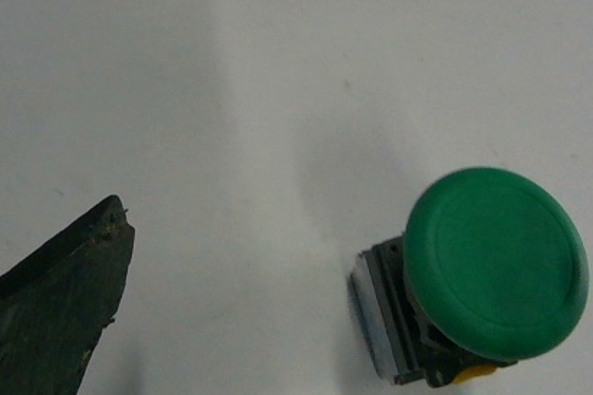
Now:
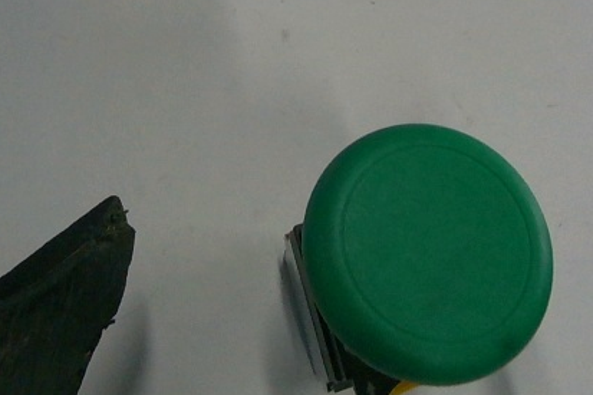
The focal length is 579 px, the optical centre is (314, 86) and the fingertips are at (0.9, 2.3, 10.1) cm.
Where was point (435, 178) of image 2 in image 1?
[499, 209]
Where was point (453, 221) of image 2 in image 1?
[513, 240]
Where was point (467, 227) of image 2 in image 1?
[524, 243]
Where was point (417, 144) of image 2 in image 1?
[489, 181]
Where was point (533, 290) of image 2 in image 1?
[574, 294]
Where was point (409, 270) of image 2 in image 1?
[482, 275]
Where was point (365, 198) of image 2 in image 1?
[451, 220]
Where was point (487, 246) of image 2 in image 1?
[540, 259]
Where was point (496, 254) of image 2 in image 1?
[546, 265]
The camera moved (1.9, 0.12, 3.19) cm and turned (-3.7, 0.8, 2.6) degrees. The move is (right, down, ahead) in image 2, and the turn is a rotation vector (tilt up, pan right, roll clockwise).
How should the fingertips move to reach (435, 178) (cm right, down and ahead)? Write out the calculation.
Same point in image 1: (499, 209)
Lens distortion: small
Corrected for the turn = (499, 209) rotated by (3.7, -0.8, -2.6) degrees = (493, 162)
Disparity in x = 493 - 435 = 58 px
Pixels from centre = 493 - 314 = 179 px
Depth = (focal length * move right - pixels from centre * move ahead) / disparity = (579 * 1.9 - 179 * 3.19) / 58 = (1100.1 - 571.01) / 58 = 529.09 / 58 = 9.1 cm
Right of the camera = (x - centre x) * depth / focal length = (435 - 314) * 9.1 / 579 = 1.9 cm
Down from the camera = (y - centre y) * depth / focal length = (178 - 86) * 9.1 / 579 = 1.4 cm
From the fingertips = (right, down, depth) - fingertips = (1.9, 1.4, 9.1) - (0.9, 2.3, 10.1) = (1.0, -0.9, -1.0) cm
Between the fingers? maybe
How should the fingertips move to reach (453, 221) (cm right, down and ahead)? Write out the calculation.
Same point in image 1: (513, 240)
Lens distortion: small
Corrected for the turn = (513, 240) rotated by (3.7, -0.8, -2.6) degrees = (507, 191)
Disparity in x = 507 - 453 = 54 px
Pixels from centre = 507 - 314 = 193 px
Depth = (focal length * move right - pixels from centre * move ahead) / disparity = (579 * 1.9 - 193 * 3.19) / 54 = (1100.1 - 615.67) / 54 = 484.43 / 54 = 9.0 cm
Right of the camera = (x - centre x) * depth / focal length = (453 - 314) * 9.0 / 579 = 2.2 cm
Down from the camera = (y - centre y) * depth / focal length = (221 - 86) * 9.0 / 579 = 2.1 cm
From the fingertips = (right, down, depth) - fingertips = (2.2, 2.1, 9.0) - (0.9, 2.3, 10.1) = (1.3, -0.2, -1.1) cm
Between the fingers? yes
